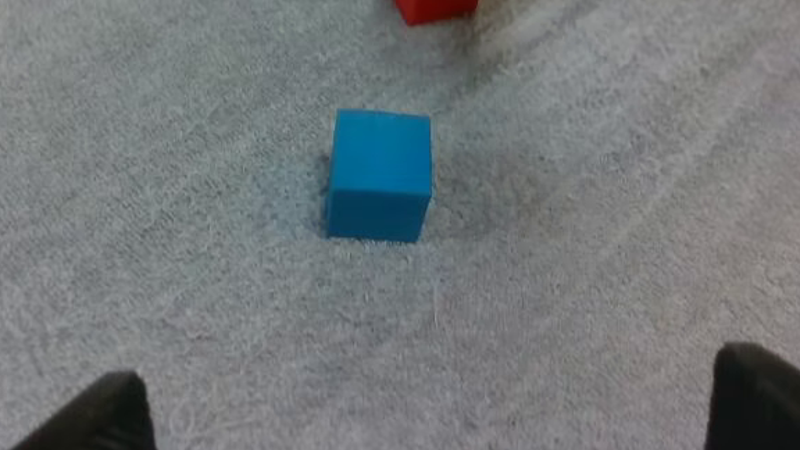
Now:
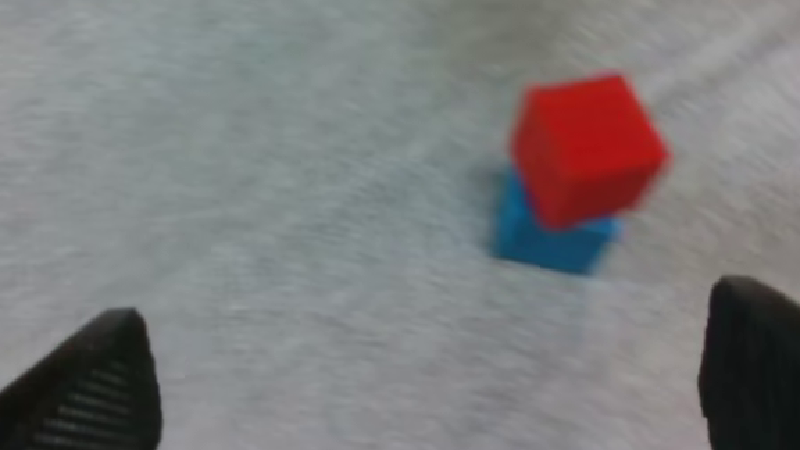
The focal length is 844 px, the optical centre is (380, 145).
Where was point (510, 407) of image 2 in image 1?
[345, 377]
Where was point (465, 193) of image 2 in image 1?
[293, 179]
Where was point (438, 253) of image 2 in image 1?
[268, 240]
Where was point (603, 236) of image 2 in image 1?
[414, 202]
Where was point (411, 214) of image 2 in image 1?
[240, 206]
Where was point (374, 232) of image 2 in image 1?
[203, 229]
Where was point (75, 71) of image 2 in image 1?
out of view
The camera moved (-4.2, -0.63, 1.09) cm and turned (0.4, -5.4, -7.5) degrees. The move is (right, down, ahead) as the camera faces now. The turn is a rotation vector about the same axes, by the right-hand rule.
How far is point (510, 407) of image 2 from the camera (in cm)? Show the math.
In image 1: (345, 377)
Lens distortion: small
Without the rotation = (345, 377) rotated by (-0.4, 5.4, 7.5) degrees = (394, 382)
Disparity in x = 394 - 510 = -116 px
Pixels from centre = 394 - 380 = 14 px
Depth = (focal length * move right - pixels from centre * move ahead) / disparity = (844 * (-4.2) - 14 * 1.09) / (-116) = (-3544.8 - 15.26) / (-116) = -3560.06 / (-116) = 30.7 cm
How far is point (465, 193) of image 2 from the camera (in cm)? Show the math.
In image 1: (293, 179)
Lens distortion: small
Without the rotation = (293, 179) rotated by (-0.4, 5.4, 7.5) degrees = (369, 178)
Disparity in x = 369 - 465 = -96 px
Pixels from centre = 369 - 380 = -11 px
Depth = (focal length * move right - pixels from centre * move ahead) / disparity = (844 * (-4.2) - (-11) * 1.09) / (-96) = (-3544.8 - (-11.99)) / (-96) = -3532.81 / (-96) = 36.8 cm
